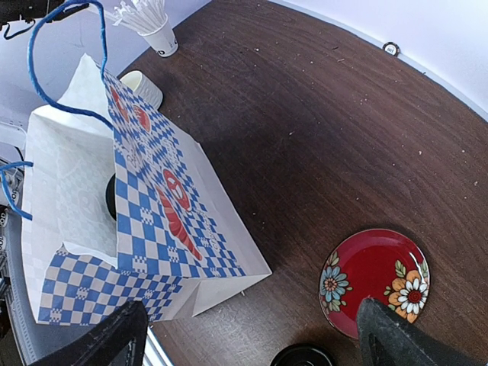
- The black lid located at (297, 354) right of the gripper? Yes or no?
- Yes
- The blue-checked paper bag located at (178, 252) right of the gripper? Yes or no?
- No
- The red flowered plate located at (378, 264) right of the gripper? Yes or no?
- Yes
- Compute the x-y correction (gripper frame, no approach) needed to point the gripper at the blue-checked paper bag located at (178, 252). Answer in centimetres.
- Left: 5.3 centimetres, then down: 3.4 centimetres
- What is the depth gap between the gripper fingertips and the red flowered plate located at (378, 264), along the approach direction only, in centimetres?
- 17.9 centimetres
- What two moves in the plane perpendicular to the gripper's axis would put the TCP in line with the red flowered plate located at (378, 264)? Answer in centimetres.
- Right: 17.8 centimetres, then down: 14.5 centimetres
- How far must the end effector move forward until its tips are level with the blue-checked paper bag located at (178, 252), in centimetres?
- 8.3 centimetres
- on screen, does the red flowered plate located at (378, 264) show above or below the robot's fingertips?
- Above
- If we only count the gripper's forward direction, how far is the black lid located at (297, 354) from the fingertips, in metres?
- 0.103 metres
